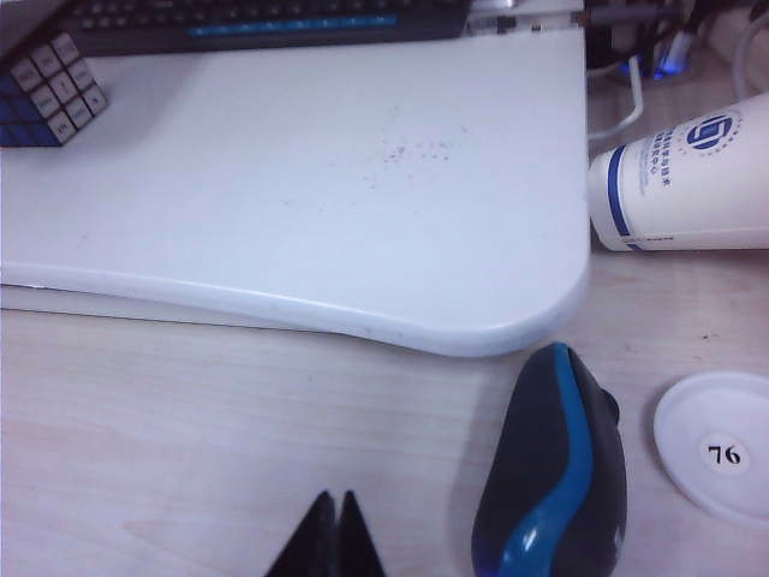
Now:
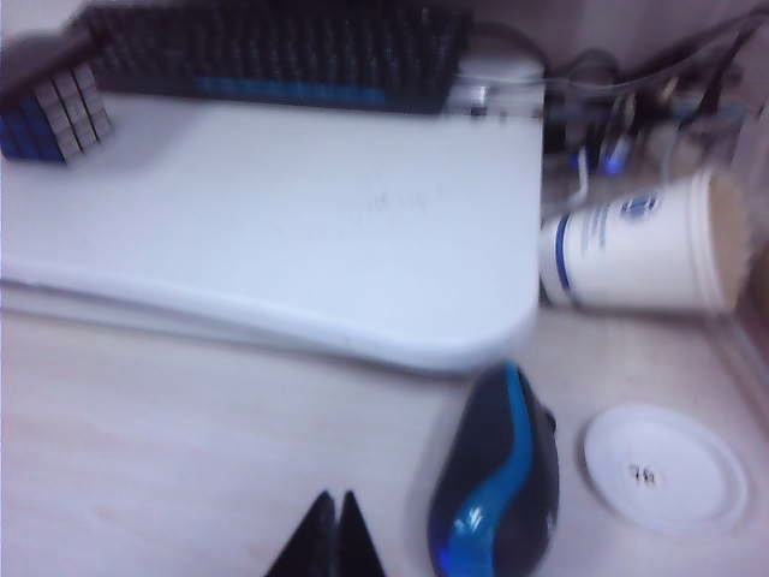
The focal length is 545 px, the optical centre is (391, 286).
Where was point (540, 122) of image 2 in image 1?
[580, 30]
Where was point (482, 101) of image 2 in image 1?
[509, 10]
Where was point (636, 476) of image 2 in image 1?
[717, 458]
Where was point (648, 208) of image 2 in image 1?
[721, 135]
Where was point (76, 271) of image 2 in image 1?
[76, 271]
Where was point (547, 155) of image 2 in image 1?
[591, 70]
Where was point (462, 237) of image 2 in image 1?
[494, 189]
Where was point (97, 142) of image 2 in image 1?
[93, 118]
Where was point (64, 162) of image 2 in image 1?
[60, 146]
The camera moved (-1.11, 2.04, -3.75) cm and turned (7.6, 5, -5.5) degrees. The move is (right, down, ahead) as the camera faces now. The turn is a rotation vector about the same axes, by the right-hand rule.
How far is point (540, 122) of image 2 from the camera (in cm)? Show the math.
In image 1: (580, 30)
Lens distortion: small
With the camera's turn undone = (580, 30) rotated by (-7.6, -5, 5.5) degrees = (539, 134)
Parallax in y = 134 - 122 = 12 px
Pixels from centre = 134 - 286 = -152 px
Depth = (focal length * move down - pixels from centre * move ahead) / parallax = (545 * 2.04 - (-152) * (-3.75)) / 12 = (1111.8 - 570) / 12 = 541.8 / 12 = 45.1 cm
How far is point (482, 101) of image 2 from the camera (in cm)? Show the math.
In image 1: (509, 10)
Lens distortion: small
With the camera's turn undone = (509, 10) rotated by (-7.6, -5, 5.5) degrees = (476, 108)
Parallax in y = 108 - 101 = 7 px, too small to triangulate
Estimated depth: about 46.6 cm
